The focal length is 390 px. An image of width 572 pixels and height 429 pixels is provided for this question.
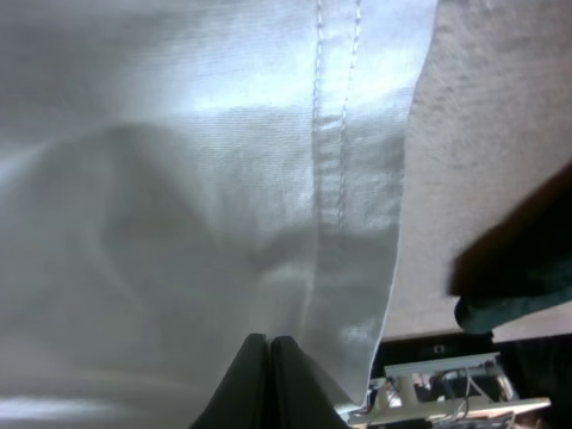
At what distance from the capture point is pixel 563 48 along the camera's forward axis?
9.7cm

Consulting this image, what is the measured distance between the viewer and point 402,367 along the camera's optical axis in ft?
1.167

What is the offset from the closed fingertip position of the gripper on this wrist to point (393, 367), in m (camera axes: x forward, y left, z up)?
(0.260, -0.102, -0.105)

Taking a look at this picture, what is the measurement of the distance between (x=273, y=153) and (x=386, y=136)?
33 mm

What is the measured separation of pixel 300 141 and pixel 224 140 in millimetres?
22

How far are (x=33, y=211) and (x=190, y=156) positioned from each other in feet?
0.189

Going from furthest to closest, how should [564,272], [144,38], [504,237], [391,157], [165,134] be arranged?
1. [504,237]
2. [564,272]
3. [391,157]
4. [165,134]
5. [144,38]

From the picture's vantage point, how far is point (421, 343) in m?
0.354

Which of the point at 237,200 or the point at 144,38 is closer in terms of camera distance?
the point at 144,38

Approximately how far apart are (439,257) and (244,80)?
0.485ft

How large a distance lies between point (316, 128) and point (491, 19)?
4.7 centimetres

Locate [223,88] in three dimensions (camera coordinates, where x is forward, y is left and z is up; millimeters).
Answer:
(93, 15, 30)

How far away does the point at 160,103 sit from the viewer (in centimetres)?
9.2

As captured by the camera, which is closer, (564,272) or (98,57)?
(98,57)

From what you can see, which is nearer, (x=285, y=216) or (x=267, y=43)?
(x=267, y=43)

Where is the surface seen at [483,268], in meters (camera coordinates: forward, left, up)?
(0.215, -0.107, -0.030)

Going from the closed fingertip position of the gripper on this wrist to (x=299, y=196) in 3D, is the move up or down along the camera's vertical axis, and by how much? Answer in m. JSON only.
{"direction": "up", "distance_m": 0.040}

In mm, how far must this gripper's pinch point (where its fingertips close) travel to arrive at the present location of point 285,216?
50

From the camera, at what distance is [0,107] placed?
87 millimetres

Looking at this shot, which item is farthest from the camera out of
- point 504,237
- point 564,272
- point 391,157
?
point 504,237

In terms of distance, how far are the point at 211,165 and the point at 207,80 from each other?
0.028m

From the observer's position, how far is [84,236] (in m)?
0.132

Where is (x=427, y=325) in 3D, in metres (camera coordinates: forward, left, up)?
(0.312, -0.112, -0.089)

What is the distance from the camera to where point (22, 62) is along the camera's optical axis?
79 mm

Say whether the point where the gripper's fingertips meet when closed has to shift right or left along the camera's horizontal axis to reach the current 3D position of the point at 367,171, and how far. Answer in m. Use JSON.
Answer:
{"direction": "right", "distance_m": 0.030}

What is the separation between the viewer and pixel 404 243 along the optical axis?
7.10 inches

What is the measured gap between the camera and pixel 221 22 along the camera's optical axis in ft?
0.259
